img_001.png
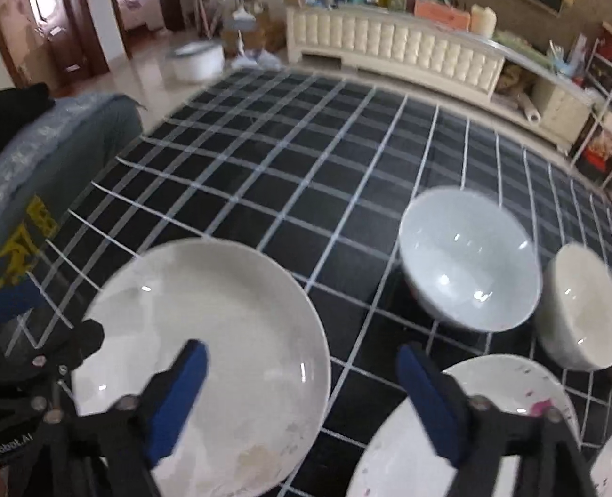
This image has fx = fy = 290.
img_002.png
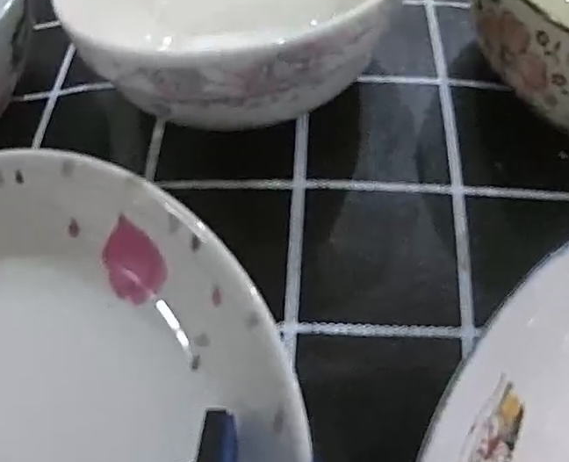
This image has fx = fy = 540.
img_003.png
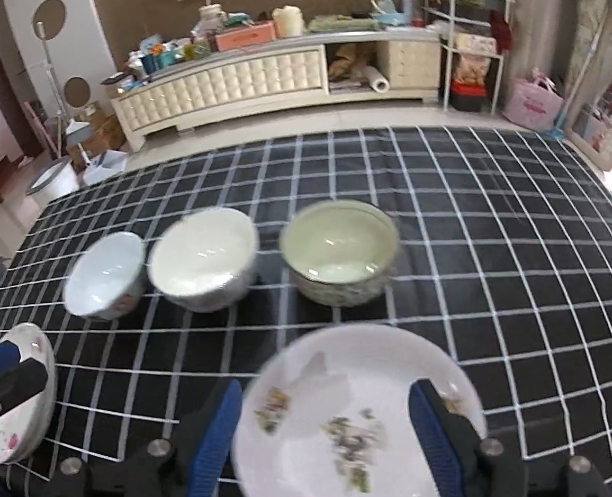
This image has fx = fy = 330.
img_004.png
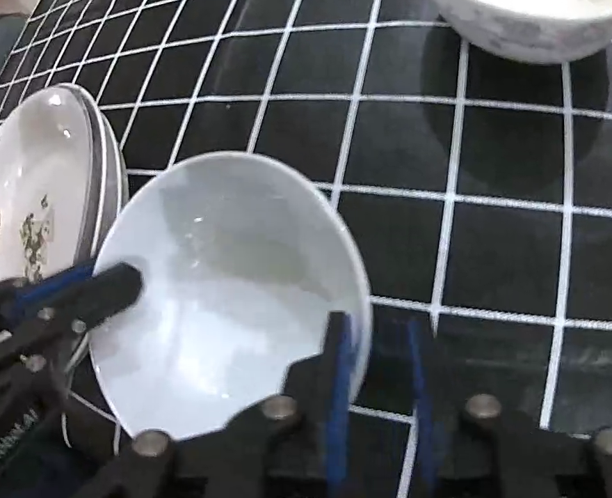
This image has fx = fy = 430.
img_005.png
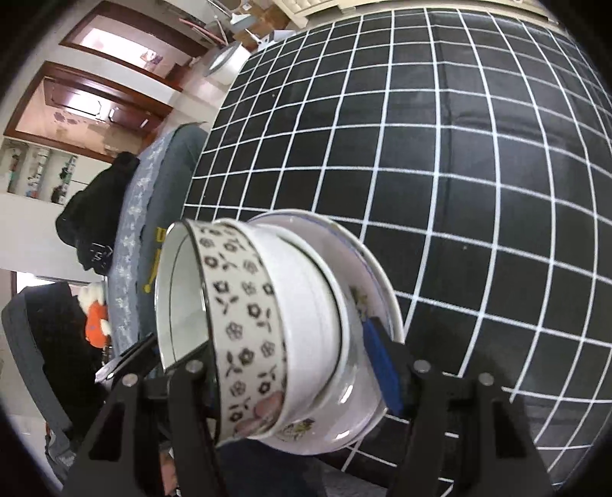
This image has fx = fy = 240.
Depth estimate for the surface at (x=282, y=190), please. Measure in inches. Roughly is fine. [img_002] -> Roughly 7 inches.
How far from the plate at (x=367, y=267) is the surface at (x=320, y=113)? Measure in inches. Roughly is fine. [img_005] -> Roughly 7 inches.
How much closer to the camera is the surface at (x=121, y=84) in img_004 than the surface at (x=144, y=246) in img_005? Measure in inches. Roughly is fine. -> 9 inches.
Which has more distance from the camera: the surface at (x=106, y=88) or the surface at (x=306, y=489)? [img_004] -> The surface at (x=106, y=88).
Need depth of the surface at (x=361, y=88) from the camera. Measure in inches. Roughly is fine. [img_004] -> Roughly 8 inches.
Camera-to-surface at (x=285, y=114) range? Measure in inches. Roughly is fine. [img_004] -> Roughly 8 inches.
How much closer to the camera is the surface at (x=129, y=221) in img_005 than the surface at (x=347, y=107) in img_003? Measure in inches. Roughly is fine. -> 40 inches.
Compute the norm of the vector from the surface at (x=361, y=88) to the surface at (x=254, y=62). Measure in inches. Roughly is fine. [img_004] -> Roughly 3 inches.
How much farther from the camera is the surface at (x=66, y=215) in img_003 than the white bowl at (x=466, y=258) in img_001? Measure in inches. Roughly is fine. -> 12 inches.
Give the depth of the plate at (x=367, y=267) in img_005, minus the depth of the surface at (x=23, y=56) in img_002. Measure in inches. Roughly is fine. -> -2 inches.
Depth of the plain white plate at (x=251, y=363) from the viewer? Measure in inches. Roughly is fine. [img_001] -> Roughly 7 inches.
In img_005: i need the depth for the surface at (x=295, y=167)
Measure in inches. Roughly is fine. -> Roughly 9 inches.
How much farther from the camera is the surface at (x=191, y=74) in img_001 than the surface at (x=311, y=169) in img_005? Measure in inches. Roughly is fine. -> 41 inches.
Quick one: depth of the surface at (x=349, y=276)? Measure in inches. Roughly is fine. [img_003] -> Roughly 12 inches.
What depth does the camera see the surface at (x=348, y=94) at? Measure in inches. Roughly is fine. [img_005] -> Roughly 8 inches.
